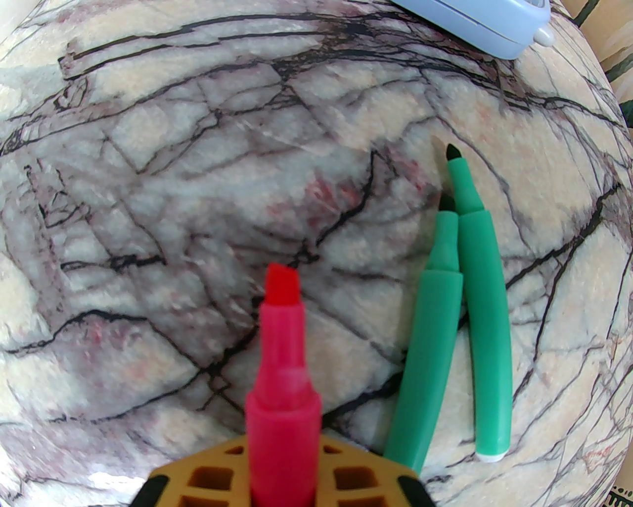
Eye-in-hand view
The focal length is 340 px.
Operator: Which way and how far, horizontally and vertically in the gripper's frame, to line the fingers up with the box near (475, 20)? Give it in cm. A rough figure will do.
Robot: 8 cm right and 13 cm up.
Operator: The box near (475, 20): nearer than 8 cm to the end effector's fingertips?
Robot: No.
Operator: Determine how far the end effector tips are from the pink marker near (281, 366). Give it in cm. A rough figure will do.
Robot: 4 cm.
